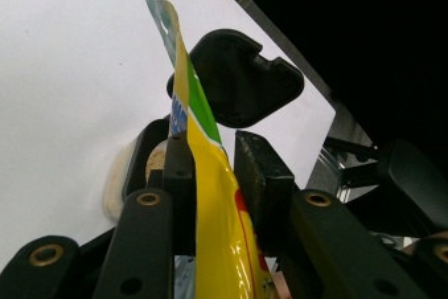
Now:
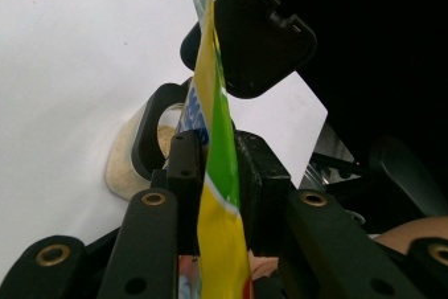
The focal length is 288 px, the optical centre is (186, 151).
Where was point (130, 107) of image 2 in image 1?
[127, 130]
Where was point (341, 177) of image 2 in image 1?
[359, 161]
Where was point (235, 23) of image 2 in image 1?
[219, 65]
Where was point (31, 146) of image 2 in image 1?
[30, 179]
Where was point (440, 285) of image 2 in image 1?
on the gripper
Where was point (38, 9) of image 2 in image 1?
[32, 38]
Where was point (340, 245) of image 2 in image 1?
on the gripper
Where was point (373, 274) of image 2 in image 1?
on the gripper
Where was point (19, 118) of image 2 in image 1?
[18, 152]
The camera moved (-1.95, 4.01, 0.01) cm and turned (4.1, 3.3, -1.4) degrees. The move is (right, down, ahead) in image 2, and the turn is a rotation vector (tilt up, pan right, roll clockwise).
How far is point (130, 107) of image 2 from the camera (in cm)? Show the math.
Match in image 1: (127, 130)
Lens distortion: small
With the camera's turn undone = (127, 130) rotated by (-4.1, -3.3, 1.4) degrees = (110, 149)
Shift in y = 149 − 107 = 42 px
Pixels from centre = 149 − 151 = -2 px
Depth = (focal length × move down − pixels from centre × move ahead) ÷ shift = (288 × 4.01 − (-2) × 0.01) ÷ 42 = (1154.88 − (-0.02)) ÷ 42 = 1154.9 ÷ 42 = 27.5 cm
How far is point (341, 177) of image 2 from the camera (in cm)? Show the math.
Match in image 1: (359, 161)
Lens distortion: small
With the camera's turn undone = (359, 161) rotated by (-4.1, -3.3, 1.4) degrees = (337, 185)
Shift in y = 185 − 177 = 8 px, too small to triangulate
Depth ≈ 149.9 cm
